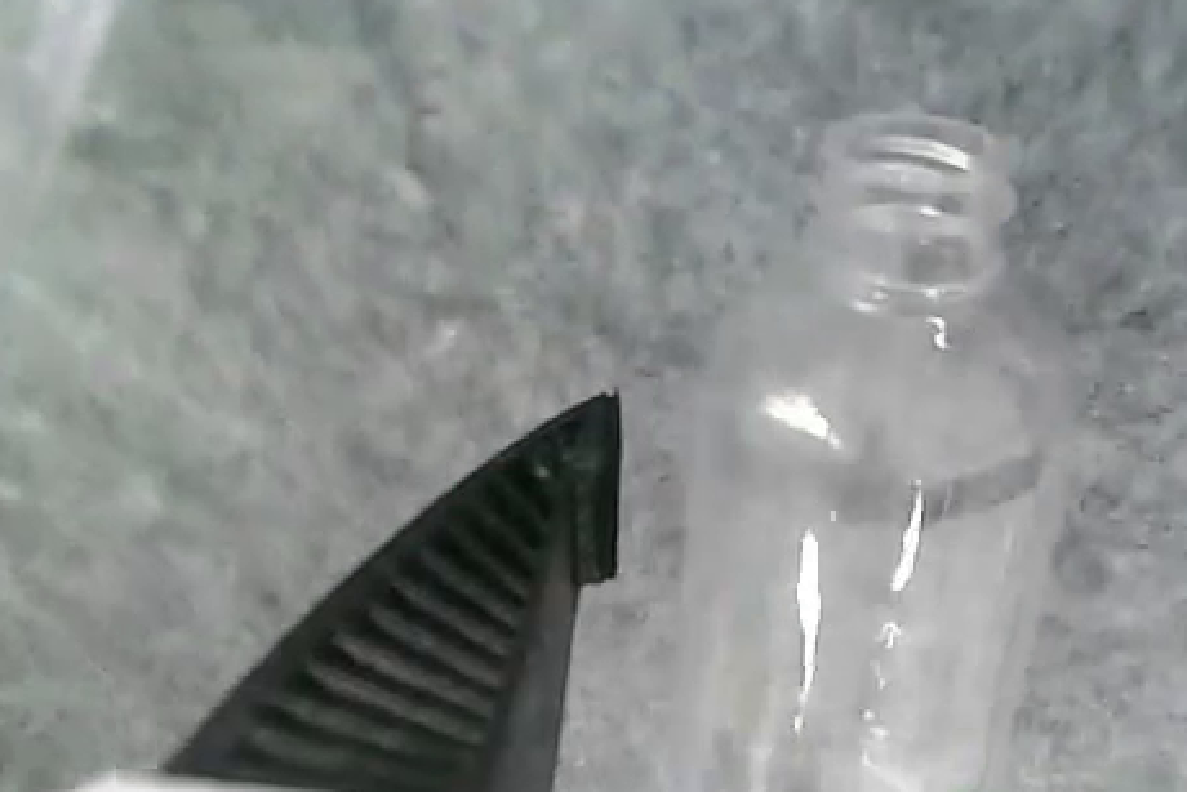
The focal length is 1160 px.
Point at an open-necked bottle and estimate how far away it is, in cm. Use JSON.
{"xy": [878, 411], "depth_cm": 13.4}
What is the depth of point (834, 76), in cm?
13.0
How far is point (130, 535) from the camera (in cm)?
16.5
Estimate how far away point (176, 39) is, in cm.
13.2
